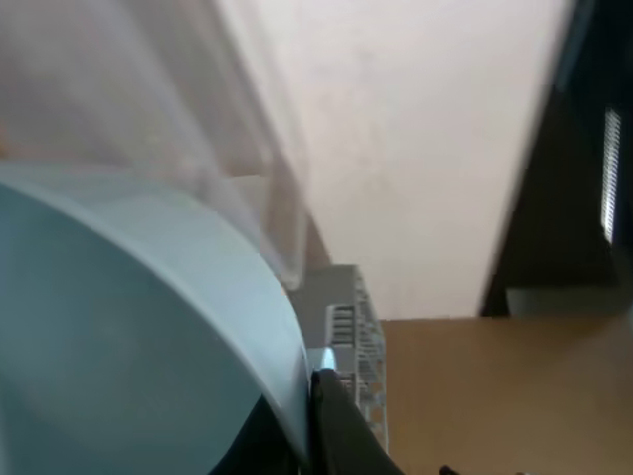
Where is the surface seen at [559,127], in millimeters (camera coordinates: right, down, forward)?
(347, -157, 616)

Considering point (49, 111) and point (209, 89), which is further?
point (209, 89)

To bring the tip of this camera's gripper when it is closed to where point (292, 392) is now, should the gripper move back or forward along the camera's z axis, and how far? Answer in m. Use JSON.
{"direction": "back", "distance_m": 0.022}

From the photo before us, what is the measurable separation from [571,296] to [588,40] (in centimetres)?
84.9

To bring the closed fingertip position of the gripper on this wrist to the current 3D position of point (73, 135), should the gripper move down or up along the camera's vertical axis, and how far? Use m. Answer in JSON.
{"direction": "up", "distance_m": 0.092}

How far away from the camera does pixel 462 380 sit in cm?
120.7

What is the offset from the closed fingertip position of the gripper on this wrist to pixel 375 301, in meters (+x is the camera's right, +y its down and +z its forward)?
(0.169, 0.147, 1.124)

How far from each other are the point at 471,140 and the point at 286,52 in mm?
303

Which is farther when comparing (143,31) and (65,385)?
(143,31)

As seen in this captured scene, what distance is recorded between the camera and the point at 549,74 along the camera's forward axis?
53.4 cm

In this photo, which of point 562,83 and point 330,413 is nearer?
point 330,413

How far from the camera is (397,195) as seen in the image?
0.765 meters

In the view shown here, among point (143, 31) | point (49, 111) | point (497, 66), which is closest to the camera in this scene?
point (49, 111)

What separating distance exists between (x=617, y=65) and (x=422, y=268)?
57.6cm

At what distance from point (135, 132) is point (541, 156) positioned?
60.8 centimetres

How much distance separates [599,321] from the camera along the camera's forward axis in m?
1.209

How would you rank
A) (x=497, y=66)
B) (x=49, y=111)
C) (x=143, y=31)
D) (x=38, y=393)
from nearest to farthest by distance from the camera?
(x=38, y=393) < (x=49, y=111) < (x=143, y=31) < (x=497, y=66)

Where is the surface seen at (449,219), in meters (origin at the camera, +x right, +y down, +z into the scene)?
(0.253, -0.034, 0.827)

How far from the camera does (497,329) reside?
1257mm

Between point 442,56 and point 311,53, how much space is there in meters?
0.156

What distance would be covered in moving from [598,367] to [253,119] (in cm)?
114.4

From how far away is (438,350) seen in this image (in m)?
1.264

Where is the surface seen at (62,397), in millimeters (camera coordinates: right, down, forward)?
(-85, 53, 139)

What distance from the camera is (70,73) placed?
0.785ft

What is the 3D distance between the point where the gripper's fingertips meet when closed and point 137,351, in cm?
7.1

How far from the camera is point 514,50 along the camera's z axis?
0.504m

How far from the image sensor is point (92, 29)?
0.846 ft
